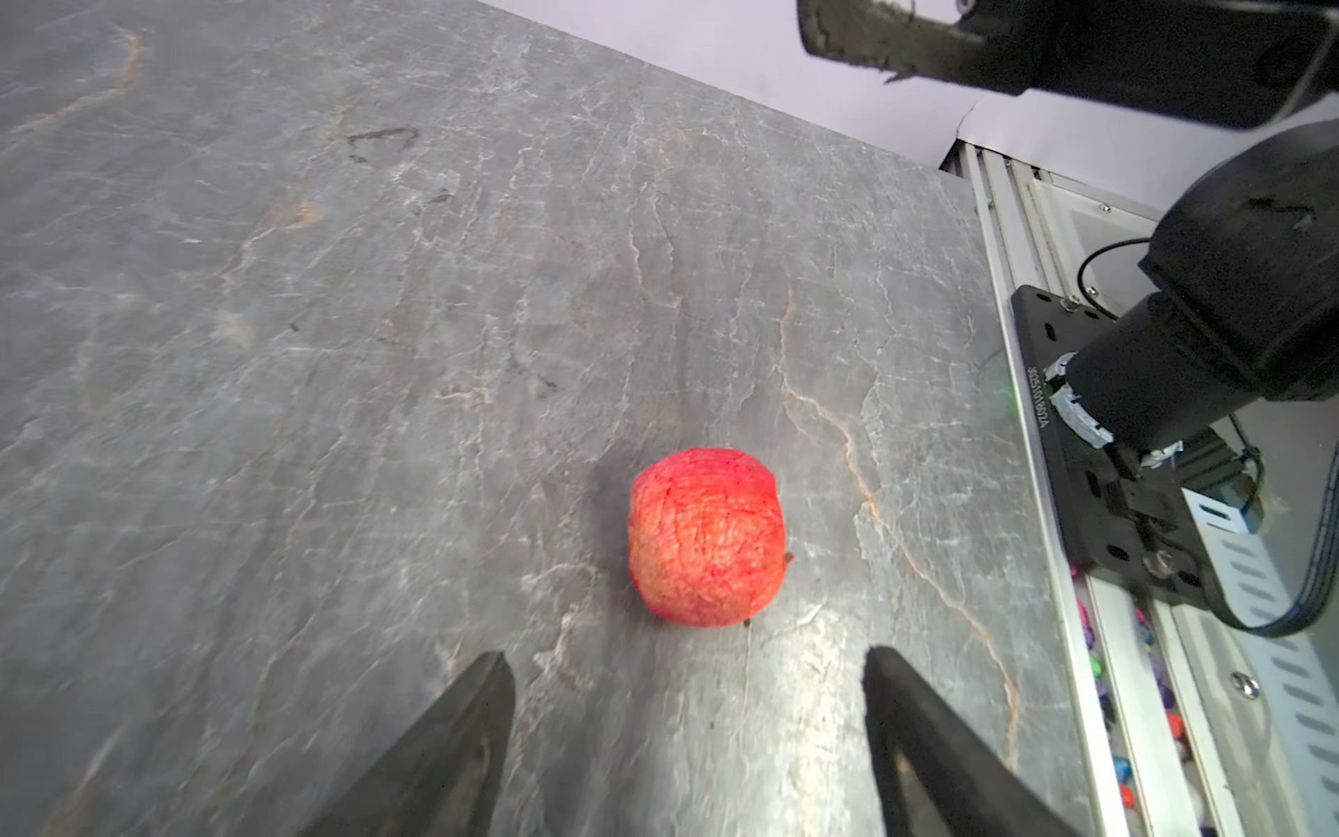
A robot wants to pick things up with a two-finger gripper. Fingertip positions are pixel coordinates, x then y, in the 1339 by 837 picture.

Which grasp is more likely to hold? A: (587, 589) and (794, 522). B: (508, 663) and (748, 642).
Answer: A

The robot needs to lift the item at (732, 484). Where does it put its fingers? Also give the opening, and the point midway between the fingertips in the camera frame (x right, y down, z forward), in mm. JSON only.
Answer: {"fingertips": [[603, 480], [794, 620]], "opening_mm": 78, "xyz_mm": [6, 44, 163]}

